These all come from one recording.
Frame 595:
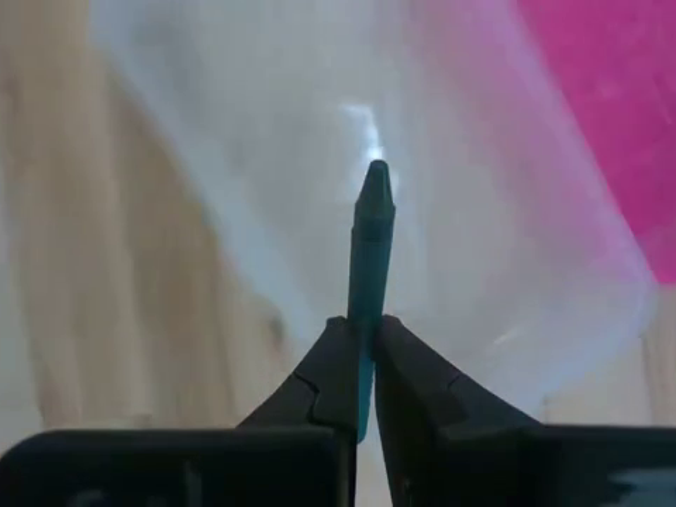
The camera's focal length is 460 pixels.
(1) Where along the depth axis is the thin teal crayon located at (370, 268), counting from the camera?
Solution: 9.9cm
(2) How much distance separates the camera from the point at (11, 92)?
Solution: 17.6cm
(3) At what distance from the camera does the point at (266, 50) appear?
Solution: 19.3cm
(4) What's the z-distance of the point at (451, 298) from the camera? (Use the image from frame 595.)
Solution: 21.5cm
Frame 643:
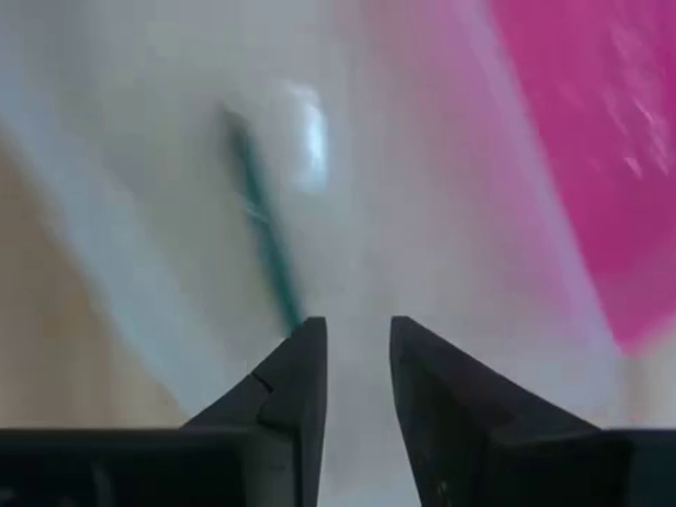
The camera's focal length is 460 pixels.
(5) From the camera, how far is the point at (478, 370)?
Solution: 7.8cm
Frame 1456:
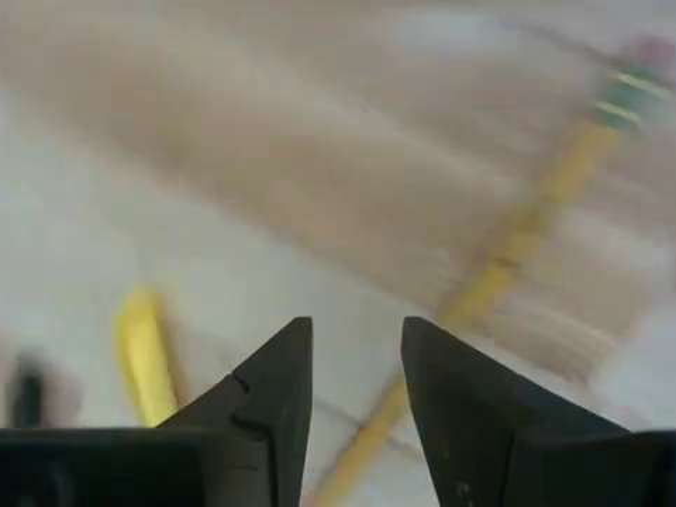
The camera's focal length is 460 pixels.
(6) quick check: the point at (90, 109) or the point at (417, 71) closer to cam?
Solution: the point at (417, 71)
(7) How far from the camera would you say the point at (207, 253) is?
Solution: 14.9cm
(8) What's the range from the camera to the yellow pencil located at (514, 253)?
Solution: 12.9cm
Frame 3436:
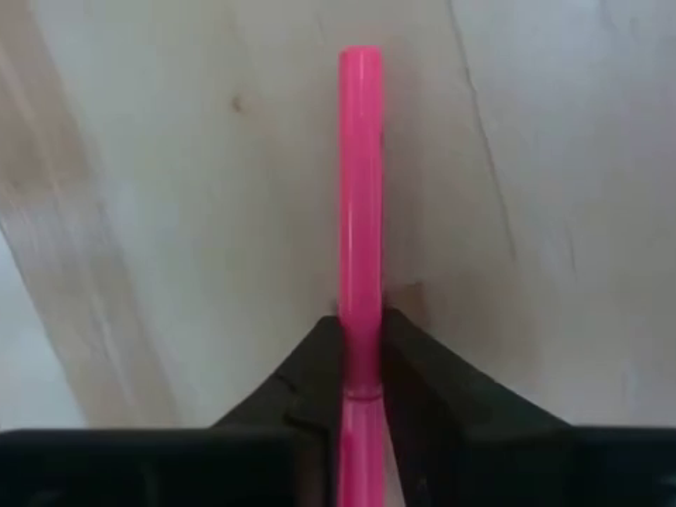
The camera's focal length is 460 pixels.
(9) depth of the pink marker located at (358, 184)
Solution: 8.9cm
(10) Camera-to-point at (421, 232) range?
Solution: 9.4cm
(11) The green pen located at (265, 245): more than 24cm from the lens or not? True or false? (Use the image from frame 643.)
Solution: false
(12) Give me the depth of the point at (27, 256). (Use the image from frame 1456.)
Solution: 16.5cm
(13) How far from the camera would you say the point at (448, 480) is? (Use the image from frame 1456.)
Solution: 8.0cm
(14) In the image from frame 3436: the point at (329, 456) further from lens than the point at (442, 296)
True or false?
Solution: false
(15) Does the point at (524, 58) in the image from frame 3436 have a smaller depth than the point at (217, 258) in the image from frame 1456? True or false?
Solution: true
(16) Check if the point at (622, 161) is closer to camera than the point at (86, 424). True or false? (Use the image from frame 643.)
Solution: false
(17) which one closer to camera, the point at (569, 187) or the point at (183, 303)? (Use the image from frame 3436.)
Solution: the point at (569, 187)
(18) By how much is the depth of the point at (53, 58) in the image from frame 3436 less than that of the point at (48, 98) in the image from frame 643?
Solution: 3.6cm
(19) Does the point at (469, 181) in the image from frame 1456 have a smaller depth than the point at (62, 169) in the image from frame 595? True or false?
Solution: true
